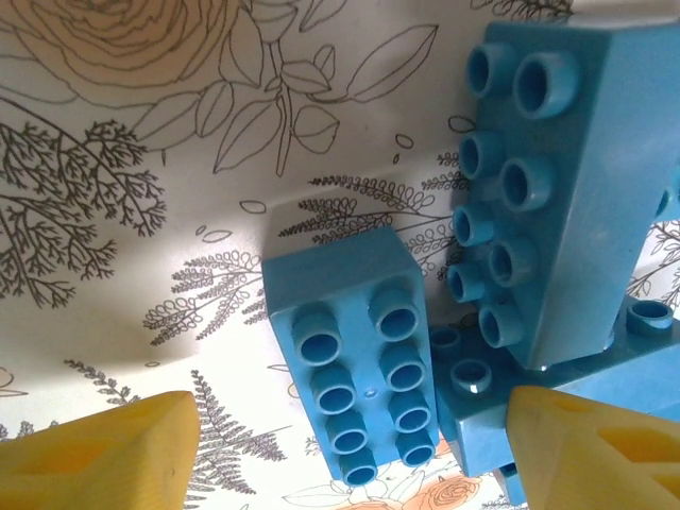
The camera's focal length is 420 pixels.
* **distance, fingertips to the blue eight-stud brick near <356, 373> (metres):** 0.008
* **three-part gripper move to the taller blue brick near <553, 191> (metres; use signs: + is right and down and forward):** [0.033, -0.052, -0.003]
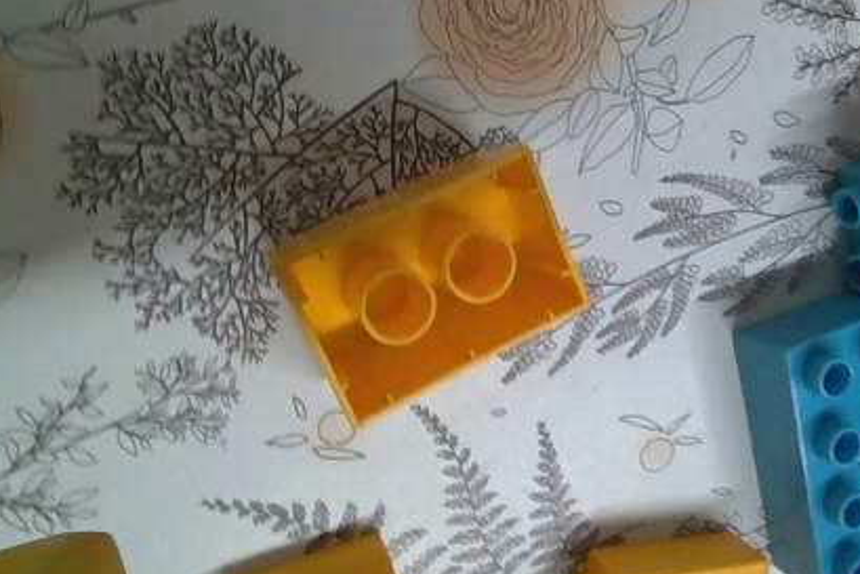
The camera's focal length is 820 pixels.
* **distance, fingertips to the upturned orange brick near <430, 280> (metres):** 0.061
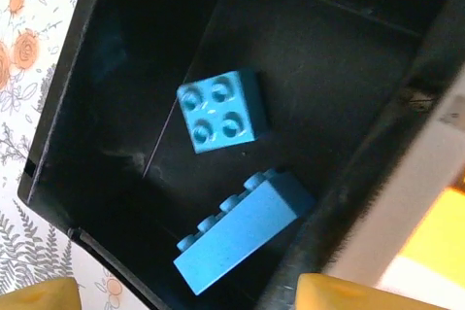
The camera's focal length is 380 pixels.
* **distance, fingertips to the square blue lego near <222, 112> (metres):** 0.094
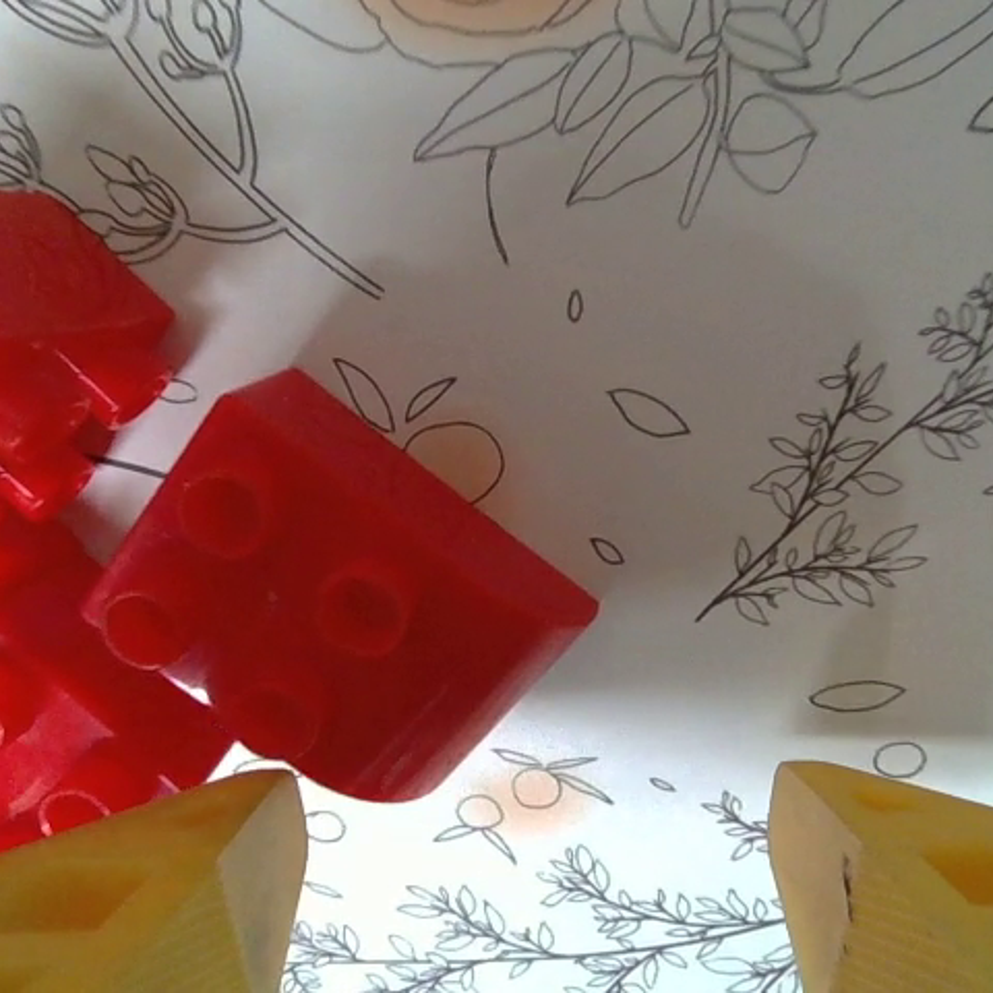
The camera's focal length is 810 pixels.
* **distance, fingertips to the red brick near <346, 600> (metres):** 0.035
